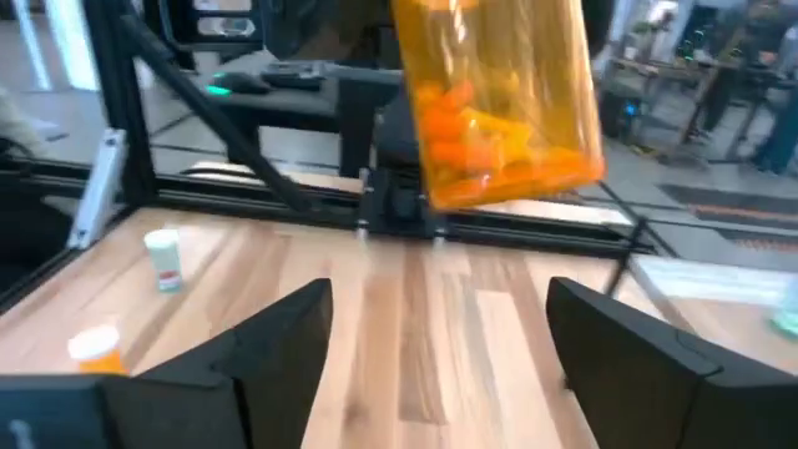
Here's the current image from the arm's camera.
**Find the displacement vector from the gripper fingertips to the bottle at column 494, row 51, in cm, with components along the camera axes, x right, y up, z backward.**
(1.1, 6.0, 1.3)

